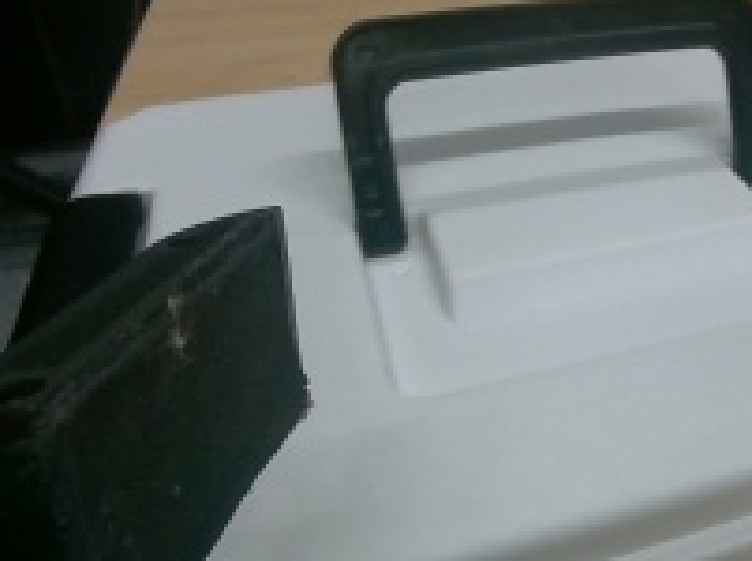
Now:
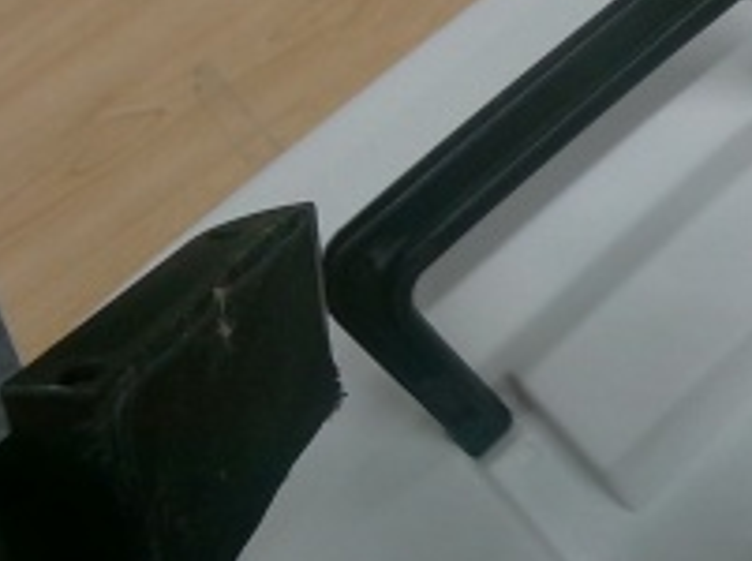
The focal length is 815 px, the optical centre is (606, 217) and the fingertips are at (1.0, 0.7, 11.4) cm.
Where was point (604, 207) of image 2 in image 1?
[553, 161]
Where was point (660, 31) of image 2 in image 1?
[634, 24]
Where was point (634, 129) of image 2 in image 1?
[604, 137]
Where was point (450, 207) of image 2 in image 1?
[443, 44]
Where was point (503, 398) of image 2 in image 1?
[408, 226]
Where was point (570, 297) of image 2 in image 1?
[495, 192]
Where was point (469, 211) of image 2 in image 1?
[456, 59]
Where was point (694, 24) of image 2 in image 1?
[663, 38]
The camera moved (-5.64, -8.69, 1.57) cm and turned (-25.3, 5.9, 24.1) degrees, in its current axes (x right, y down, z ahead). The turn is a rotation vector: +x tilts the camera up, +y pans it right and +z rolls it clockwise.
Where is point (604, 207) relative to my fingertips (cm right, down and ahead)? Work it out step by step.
In image 1: (553, 161)
Lens distortion: small
With the camera's turn undone = (553, 161) rotated by (25.3, -5.9, -24.1) degrees = (352, -178)
Shift in y = -178 - 207 = -385 px
Pixels from centre = -178 - 217 = -395 px
Depth = (focal length × move down - pixels from centre × move ahead) / shift = (815 × (-8.69) - (-395) × 1.57) / (-385) = (-7082.35 - (-620.15)) / (-385) = -6462.2 / (-385) = 16.8 cm
Right of the camera = (x - centre x) × depth / focal length = (604 - 606) × 16.8 / 815 = 0.0 cm
Down from the camera = (y - centre y) × depth / focal length = (207 - 217) × 16.8 / 815 = -0.2 cm
From the fingertips = (right, down, depth) - fingertips = (0.0, -0.2, 16.8) - (1.0, 0.7, 11.4) = (-1.0, -0.9, 5.4) cm
Is that point where the fingertips would close? no
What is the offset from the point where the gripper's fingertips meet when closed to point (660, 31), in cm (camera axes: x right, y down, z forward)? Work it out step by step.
In image 1: (634, 24)
Lens distortion: small
With the camera's turn undone = (634, 24) rotated by (25.3, -5.9, -24.1) degrees = (357, -398)
Shift in y = -398 - 31 = -429 px
Pixels from centre = -398 - 217 = -615 px
Depth = (focal length × move down - pixels from centre × move ahead) / shift = (815 × (-8.69) - (-615) × 1.57) / (-429) = (-7082.35 - (-965.55)) / (-429) = -6116.8 / (-429) = 14.3 cm
Right of the camera = (x - centre x) × depth / focal length = (660 - 606) × 14.3 / 815 = 0.9 cm
Down from the camera = (y - centre y) × depth / focal length = (31 - 217) × 14.3 / 815 = -3.3 cm
From the fingertips = (right, down, depth) - fingertips = (0.9, -3.3, 14.3) - (1.0, 0.7, 11.4) = (-0.1, -4.0, 2.9) cm
Is that point where the fingertips would close? no
